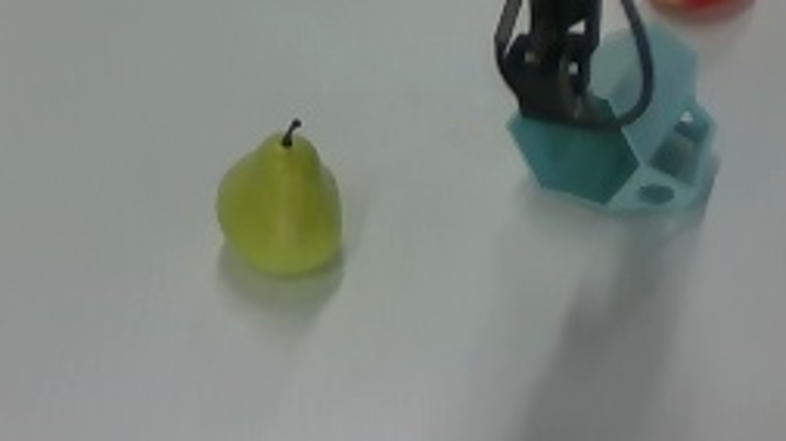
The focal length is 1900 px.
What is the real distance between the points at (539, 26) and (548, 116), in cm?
5.5
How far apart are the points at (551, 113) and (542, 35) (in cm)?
5.2
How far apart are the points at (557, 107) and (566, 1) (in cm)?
5.6
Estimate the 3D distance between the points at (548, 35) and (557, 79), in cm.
2.2
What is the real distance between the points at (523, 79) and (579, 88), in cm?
4.6
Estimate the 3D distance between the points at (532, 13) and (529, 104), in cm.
5.3
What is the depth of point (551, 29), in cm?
93.6
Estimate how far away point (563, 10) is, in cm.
93.3
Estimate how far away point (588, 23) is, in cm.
95.4
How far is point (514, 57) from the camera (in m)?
0.93
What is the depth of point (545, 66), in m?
0.93
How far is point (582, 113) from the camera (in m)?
1.01
